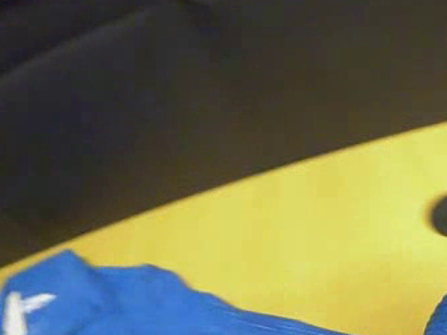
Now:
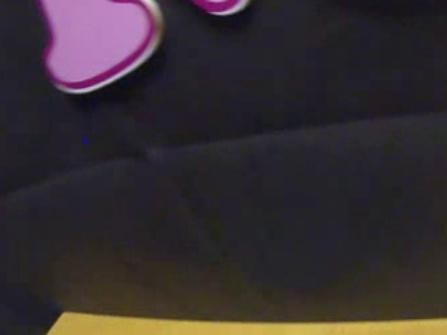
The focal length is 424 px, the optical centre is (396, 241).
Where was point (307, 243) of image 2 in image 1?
[19, 170]
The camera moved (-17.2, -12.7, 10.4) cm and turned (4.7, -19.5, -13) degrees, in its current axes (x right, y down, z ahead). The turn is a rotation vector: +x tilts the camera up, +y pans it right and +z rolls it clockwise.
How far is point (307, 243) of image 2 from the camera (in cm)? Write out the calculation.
In image 1: (19, 170)
Lens distortion: too large to triangulate
Depth by eye ≈ 31.3 cm
